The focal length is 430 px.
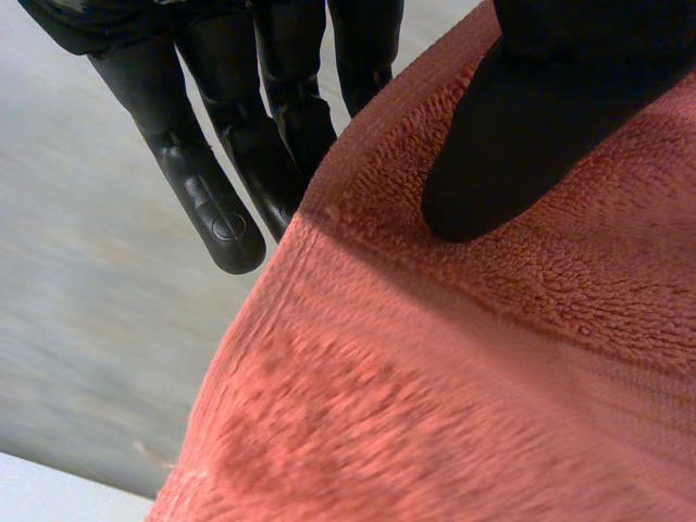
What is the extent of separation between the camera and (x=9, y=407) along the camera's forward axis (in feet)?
1.650

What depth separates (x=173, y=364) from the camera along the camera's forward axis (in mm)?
533

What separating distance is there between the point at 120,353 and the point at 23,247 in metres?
0.165

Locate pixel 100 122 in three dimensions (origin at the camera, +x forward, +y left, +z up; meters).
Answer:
(0.495, 0.291, 0.167)

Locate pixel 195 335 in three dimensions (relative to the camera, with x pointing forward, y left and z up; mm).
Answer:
(535, 193, -89)

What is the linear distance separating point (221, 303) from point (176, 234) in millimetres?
101

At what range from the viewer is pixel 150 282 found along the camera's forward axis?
0.520 m

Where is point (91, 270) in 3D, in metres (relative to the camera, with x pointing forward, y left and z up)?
(0.506, 0.307, -0.007)

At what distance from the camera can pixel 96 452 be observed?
0.524 meters

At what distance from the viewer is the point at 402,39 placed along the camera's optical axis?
0.553m

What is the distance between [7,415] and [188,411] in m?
0.206

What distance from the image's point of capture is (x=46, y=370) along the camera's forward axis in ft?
1.661

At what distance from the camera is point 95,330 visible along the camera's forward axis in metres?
0.512

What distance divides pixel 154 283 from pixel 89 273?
2.93 inches

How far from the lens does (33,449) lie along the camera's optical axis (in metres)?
0.511

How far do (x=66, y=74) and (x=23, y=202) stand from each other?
0.511 ft

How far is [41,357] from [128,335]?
101 mm

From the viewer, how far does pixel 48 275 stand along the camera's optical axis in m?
0.498
